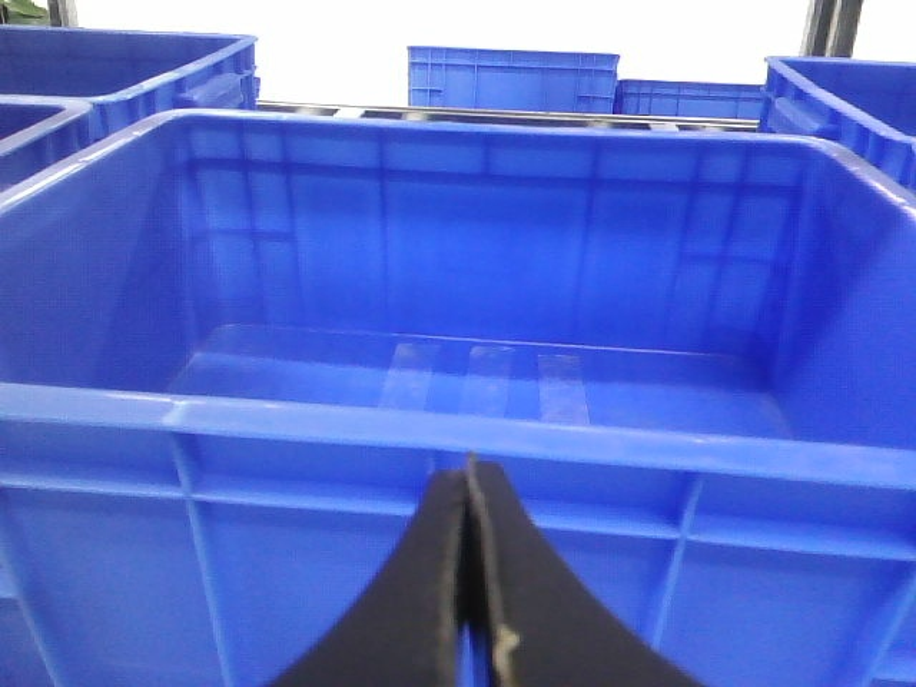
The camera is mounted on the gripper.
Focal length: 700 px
Tell me how far the end effector's fingertips are from the empty box at column 430, row 430. In millimeters, please. Format: JSON
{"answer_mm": 68}
